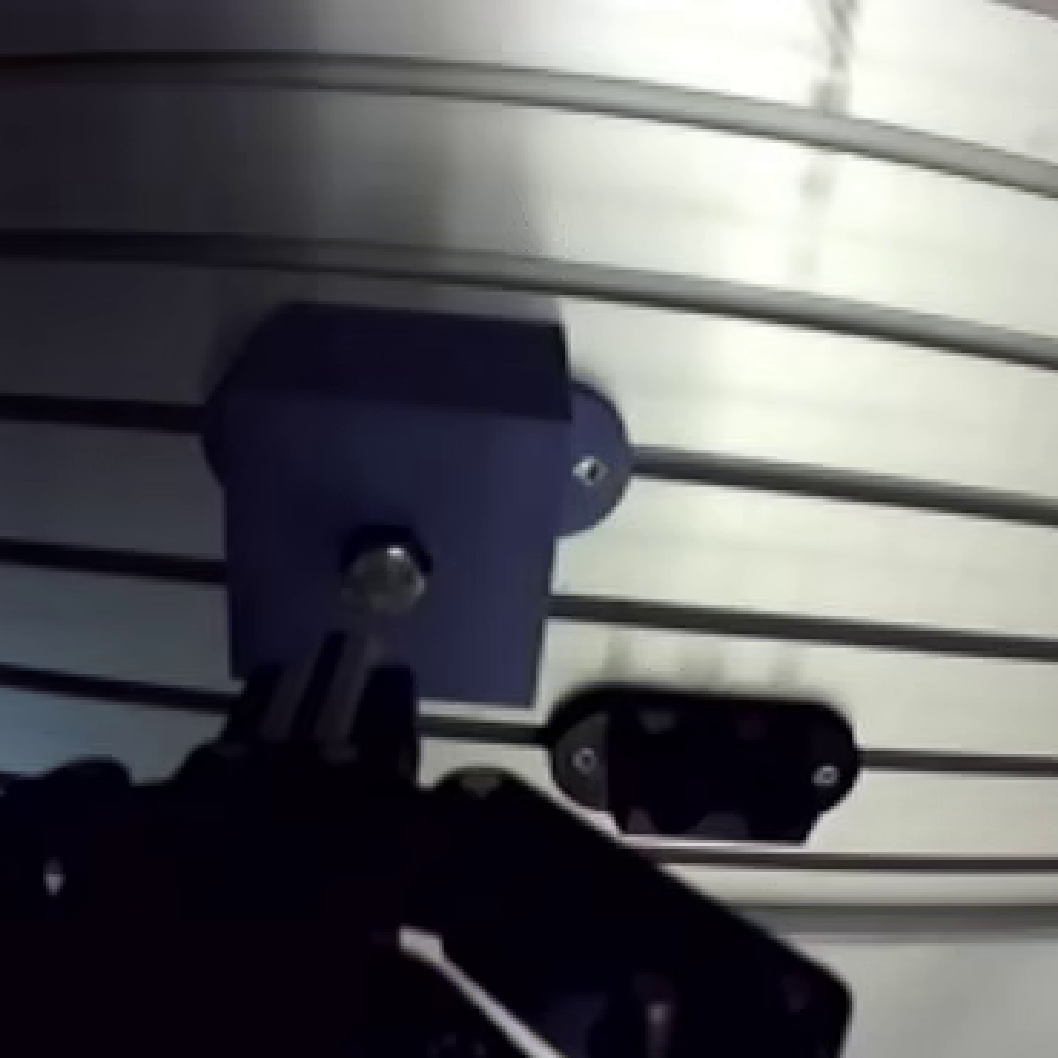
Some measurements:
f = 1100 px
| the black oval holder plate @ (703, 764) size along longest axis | 10.2 cm. |
